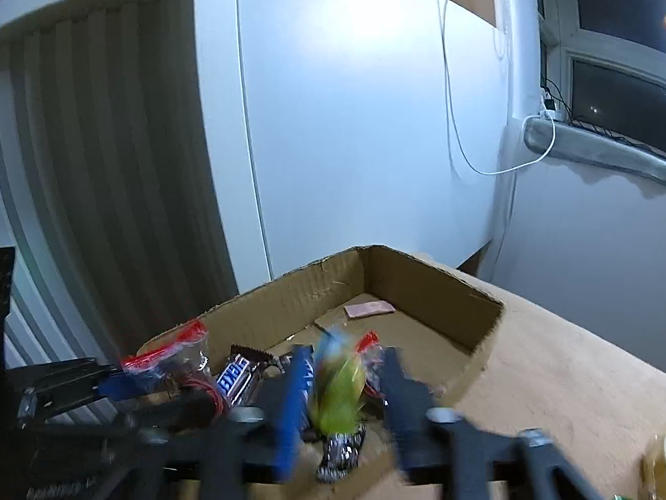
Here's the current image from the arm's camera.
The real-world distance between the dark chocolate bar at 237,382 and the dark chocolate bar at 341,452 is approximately 10 cm.
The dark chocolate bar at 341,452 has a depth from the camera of 19 cm.
